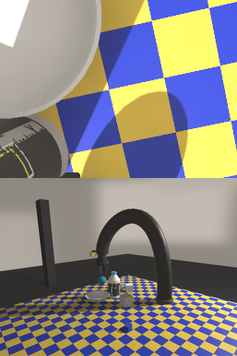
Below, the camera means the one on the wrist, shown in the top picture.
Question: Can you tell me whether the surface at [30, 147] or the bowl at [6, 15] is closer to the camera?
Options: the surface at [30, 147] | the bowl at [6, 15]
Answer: the surface at [30, 147]

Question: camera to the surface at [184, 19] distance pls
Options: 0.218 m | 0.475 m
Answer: 0.218 m

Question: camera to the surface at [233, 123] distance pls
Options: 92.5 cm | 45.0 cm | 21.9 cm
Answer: 21.9 cm

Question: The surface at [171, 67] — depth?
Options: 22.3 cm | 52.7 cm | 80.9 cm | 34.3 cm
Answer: 22.3 cm

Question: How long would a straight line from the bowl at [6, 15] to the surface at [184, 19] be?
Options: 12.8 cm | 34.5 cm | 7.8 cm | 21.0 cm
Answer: 12.8 cm

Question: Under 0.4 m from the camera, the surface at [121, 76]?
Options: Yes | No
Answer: Yes

